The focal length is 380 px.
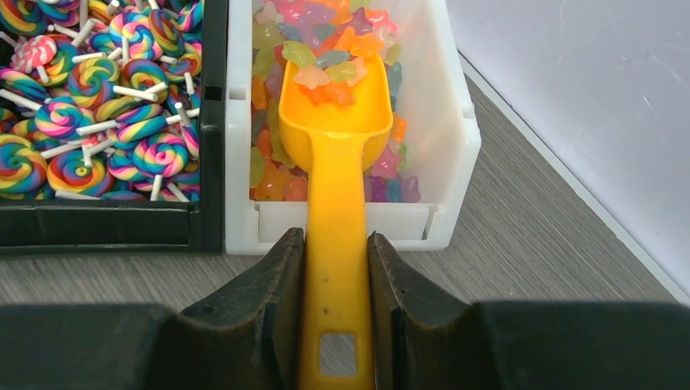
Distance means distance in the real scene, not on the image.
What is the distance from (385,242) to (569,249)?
0.680ft

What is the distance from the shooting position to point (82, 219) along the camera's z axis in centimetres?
16.2

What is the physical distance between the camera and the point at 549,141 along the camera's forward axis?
0.318 meters

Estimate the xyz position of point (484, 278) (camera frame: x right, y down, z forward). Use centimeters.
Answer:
(9.0, 5.4, 24.7)

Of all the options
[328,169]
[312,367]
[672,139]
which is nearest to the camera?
[312,367]

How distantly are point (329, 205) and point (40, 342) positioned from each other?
0.365ft

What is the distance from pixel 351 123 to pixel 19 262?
17.6 centimetres

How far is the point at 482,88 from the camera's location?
0.318 meters

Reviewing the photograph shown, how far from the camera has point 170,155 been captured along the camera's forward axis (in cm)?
19.1

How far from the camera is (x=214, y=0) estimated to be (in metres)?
0.181

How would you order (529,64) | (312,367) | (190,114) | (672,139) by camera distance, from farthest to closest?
(529,64) → (672,139) → (190,114) → (312,367)

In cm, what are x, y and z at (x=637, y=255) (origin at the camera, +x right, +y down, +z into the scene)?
(22.2, 4.6, 28.9)

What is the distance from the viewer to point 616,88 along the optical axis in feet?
0.873

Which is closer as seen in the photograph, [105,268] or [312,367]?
[312,367]

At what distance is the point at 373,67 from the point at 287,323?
14.1 cm

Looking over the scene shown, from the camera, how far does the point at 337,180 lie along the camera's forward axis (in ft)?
0.488

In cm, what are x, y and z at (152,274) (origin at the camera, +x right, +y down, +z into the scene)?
(-10.1, 4.2, 19.9)

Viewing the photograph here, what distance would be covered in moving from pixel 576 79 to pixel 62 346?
1.096 ft

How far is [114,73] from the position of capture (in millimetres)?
185

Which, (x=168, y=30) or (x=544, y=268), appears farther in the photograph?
(x=544, y=268)

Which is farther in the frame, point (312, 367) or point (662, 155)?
point (662, 155)

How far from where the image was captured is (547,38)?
284 millimetres

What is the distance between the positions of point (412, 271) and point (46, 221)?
155mm
